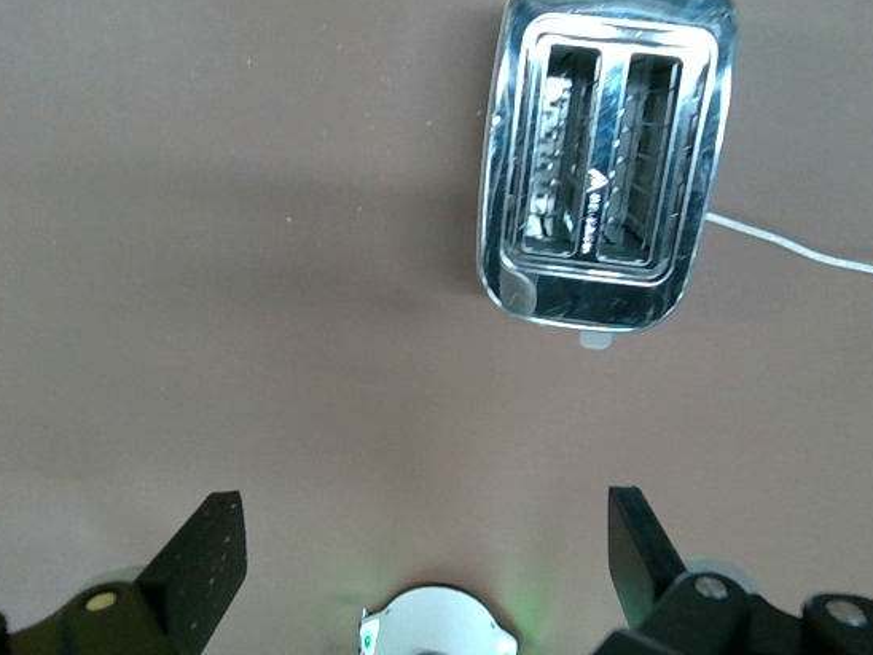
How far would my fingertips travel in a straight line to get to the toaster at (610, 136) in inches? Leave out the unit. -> 12.1
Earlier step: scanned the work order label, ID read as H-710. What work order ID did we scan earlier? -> H-710
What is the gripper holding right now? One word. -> Nothing
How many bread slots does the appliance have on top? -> It has two slots.
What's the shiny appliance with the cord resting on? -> The toaster is on a plain brownish-grey surface.
